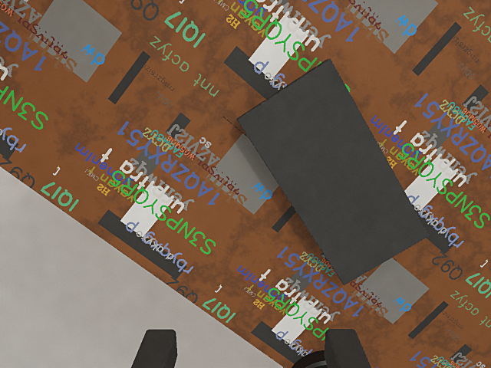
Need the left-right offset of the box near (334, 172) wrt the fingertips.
Should be 82 mm right.

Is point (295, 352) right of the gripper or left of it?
Going by the photo, right.

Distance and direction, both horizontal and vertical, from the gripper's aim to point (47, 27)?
That's 187 mm left and 153 mm up.

